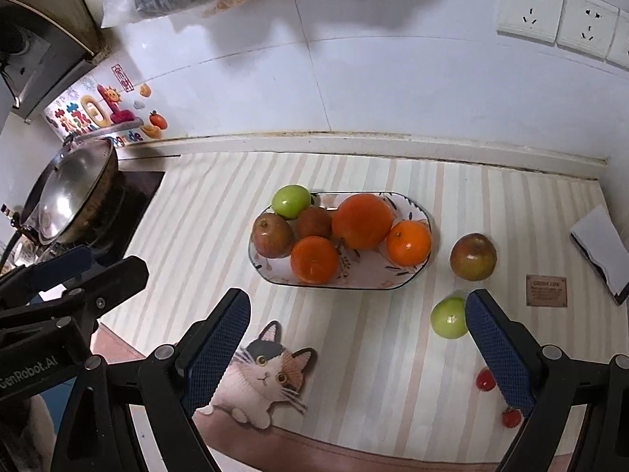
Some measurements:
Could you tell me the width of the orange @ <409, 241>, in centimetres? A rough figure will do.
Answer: 6 centimetres or so.
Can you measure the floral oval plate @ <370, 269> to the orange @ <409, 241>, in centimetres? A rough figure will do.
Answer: About 8 centimetres.
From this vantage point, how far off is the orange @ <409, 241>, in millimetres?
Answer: I'd say 367 millimetres.
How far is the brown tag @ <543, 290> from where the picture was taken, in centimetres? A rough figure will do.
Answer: Roughly 35 centimetres from the viewpoint.
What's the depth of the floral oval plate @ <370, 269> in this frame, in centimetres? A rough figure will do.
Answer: Roughly 41 centimetres from the viewpoint.
